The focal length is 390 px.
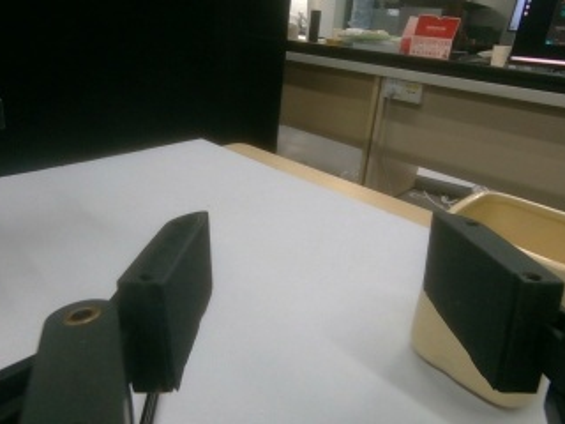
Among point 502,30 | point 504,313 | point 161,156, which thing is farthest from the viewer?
point 502,30

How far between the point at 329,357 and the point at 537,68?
179.0 cm

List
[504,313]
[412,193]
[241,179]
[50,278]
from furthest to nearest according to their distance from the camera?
[412,193] → [241,179] → [50,278] → [504,313]

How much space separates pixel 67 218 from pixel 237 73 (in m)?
1.168

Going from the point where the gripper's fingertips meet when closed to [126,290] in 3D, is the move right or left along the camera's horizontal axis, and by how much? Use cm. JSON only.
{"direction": "left", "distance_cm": 3.5}

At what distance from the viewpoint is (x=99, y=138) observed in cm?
115.7

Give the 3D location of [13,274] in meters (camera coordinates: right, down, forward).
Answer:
(-0.229, 0.053, 0.326)

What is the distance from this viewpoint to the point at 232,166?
1.945 ft

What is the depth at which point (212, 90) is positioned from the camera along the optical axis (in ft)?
4.930

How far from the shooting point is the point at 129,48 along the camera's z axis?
1.157 m

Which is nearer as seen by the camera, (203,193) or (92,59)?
(203,193)

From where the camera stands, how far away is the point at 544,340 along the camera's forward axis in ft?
0.213

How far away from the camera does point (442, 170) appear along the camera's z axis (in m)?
1.591

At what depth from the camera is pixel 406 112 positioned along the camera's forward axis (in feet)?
5.288

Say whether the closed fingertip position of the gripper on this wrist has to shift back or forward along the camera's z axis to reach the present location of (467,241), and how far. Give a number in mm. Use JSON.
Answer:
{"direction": "back", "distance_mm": 30}

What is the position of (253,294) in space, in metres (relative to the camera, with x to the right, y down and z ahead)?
(-0.024, 0.067, 0.316)

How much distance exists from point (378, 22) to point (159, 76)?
399.8cm

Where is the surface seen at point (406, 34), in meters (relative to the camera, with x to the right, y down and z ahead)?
(0.562, -0.801, 1.723)

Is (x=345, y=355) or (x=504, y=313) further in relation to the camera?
(x=345, y=355)

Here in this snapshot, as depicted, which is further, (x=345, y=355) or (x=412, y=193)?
(x=412, y=193)

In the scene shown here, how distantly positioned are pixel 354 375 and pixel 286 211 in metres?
0.243

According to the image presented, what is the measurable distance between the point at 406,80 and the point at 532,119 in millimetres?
476

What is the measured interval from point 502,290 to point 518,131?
153.0cm

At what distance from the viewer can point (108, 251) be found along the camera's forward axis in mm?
364

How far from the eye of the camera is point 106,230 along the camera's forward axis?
0.401 meters

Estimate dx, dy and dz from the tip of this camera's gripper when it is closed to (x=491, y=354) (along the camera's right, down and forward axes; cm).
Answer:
(3.0, 2.0, -4.1)

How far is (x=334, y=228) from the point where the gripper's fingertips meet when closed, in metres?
0.317
